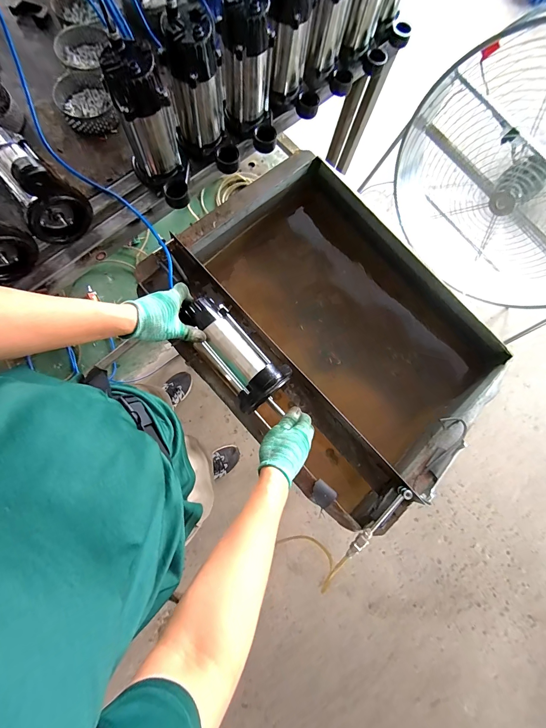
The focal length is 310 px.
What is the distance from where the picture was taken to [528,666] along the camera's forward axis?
4.131 feet

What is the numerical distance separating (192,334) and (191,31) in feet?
1.69

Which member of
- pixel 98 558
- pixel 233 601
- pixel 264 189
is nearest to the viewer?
pixel 98 558

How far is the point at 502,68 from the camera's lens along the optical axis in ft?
2.78

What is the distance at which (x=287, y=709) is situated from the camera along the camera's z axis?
121.3 centimetres

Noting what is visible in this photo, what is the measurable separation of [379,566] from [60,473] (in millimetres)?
1451

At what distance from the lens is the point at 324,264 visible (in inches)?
34.56

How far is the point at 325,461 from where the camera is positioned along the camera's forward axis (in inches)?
31.09

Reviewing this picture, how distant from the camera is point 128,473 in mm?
312

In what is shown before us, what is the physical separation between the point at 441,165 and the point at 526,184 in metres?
0.29

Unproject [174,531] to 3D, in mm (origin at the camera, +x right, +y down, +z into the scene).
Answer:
(-124, 211, 387)

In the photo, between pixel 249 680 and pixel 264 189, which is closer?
pixel 264 189

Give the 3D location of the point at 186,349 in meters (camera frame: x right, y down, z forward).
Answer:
(-0.180, -0.030, 0.643)

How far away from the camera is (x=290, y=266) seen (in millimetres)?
884

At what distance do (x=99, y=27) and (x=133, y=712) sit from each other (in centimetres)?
124.3

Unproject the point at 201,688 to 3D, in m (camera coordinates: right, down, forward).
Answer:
(-0.068, 0.309, 0.292)

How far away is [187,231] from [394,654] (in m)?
1.72

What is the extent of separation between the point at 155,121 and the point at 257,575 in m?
0.76

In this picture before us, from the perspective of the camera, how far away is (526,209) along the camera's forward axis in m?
1.02

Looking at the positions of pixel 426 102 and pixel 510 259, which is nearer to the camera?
pixel 426 102

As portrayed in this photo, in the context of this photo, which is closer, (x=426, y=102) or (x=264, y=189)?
(x=264, y=189)

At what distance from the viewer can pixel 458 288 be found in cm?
130.3

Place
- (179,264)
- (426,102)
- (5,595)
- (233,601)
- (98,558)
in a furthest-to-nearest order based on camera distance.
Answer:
(426,102) > (179,264) > (233,601) > (98,558) > (5,595)
